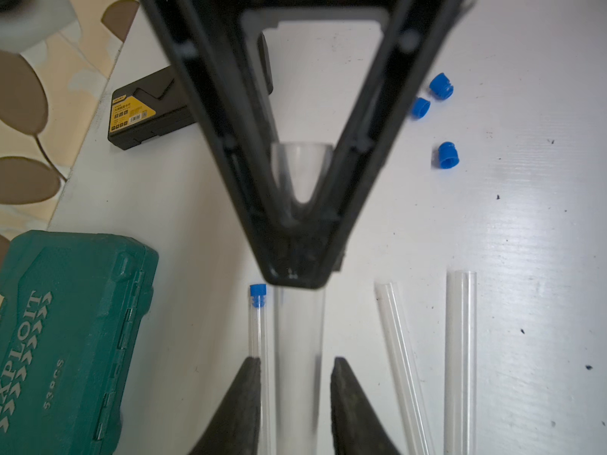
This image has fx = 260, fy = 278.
Treating the picture as a map oriented with north at the top, which is further south: the blue stopper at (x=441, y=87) or the bare tube at (x=459, y=436)? Answer: the bare tube
Which edge of the photo, right or left, is the blue stopper farther from? Answer: left
If a printer prints this photo starting from its top edge, which of the bare tube at (x=459, y=436) or the blue stopper gets printed first? Answer: the blue stopper
Would at least one of these be false in the camera view: 'the bare tube at (x=459, y=436) is left of the gripper', 'the gripper is right of the bare tube at (x=459, y=436)'? Answer: yes
If you push the bare tube at (x=459, y=436) sideways from its right side, as seen from the camera, does it move toward the gripper or away from the gripper? Answer: toward the gripper
